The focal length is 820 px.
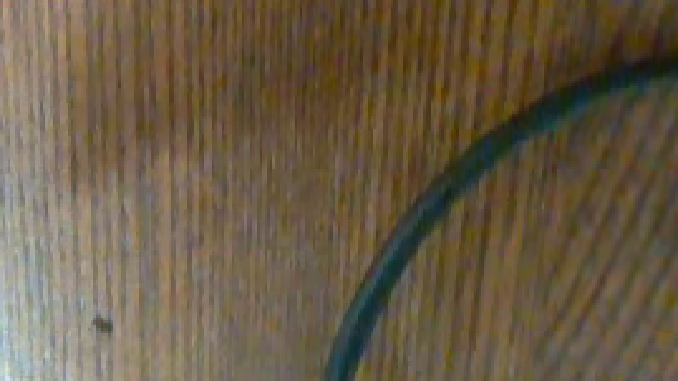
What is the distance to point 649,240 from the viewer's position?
11.9cm

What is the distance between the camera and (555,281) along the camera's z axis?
12.1 centimetres

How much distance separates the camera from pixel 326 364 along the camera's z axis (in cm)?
12.5

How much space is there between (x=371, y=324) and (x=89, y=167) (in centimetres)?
4.7

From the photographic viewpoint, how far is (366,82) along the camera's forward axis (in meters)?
0.109

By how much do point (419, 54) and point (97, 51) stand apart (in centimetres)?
4.3

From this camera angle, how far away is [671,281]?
4.79 inches

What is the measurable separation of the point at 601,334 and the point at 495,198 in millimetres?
27

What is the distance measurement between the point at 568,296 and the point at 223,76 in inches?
2.29

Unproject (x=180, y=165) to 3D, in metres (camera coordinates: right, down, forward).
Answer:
(-0.023, -0.004, 0.114)

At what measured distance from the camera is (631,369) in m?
0.127

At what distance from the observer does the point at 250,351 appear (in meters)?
0.125

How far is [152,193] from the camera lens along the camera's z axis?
115 millimetres

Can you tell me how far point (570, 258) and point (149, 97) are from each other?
0.063 meters

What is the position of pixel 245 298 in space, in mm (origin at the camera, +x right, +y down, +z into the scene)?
(-14, 16, 122)

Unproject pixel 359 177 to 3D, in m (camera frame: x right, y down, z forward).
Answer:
(0.002, -0.002, 0.114)

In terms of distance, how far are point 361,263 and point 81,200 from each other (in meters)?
0.041

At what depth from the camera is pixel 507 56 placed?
0.109 m
